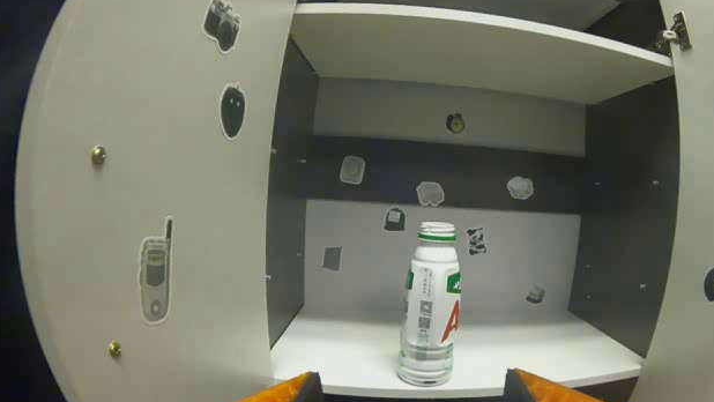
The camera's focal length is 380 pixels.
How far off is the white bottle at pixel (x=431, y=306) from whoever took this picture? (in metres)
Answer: 0.342 metres.
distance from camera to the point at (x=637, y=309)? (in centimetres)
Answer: 37.6 centimetres.
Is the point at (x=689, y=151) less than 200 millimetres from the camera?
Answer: Nope.
